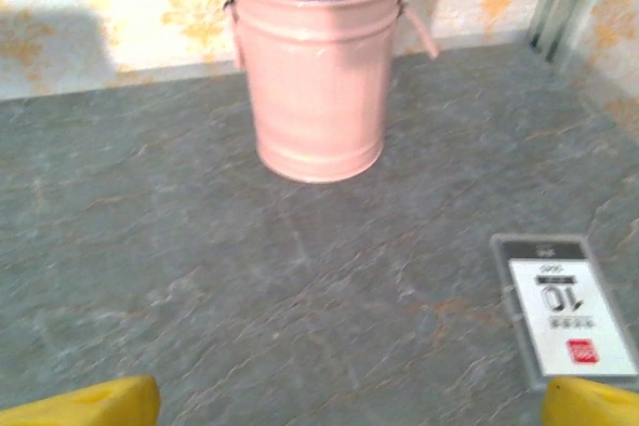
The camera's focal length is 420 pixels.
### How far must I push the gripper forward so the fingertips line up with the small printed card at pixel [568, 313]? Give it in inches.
4.2 in.

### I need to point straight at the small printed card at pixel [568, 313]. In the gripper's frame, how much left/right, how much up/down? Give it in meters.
Right 0.110 m, down 0.055 m.

